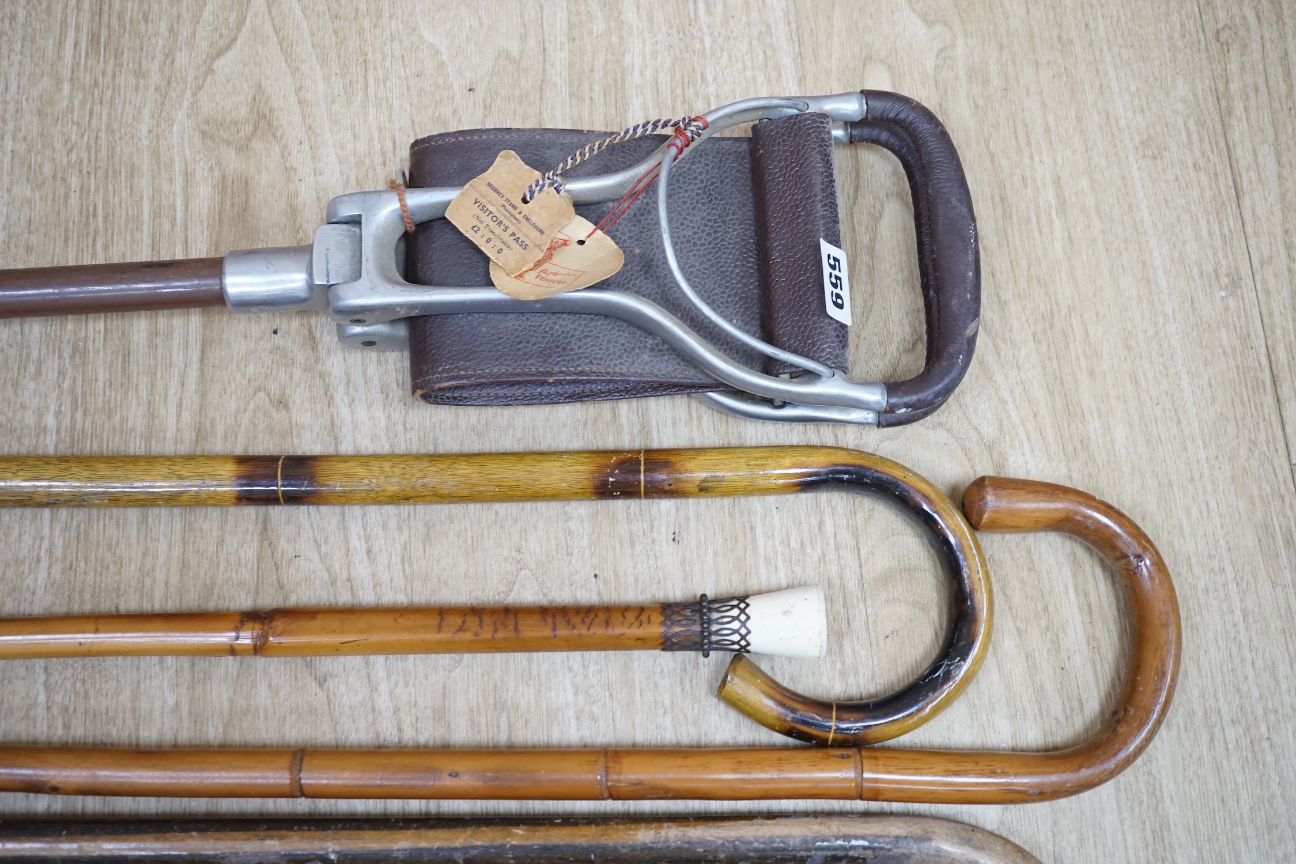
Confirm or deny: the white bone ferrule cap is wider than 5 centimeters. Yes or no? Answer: no
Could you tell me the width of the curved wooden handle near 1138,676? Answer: about 13.3 centimeters
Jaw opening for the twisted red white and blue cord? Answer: about 0.4 centimeters
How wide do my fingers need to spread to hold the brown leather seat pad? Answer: about 11.2 centimeters
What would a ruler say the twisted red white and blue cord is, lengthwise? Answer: about 8.0 centimeters
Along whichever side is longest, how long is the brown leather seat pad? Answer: about 18.2 centimeters
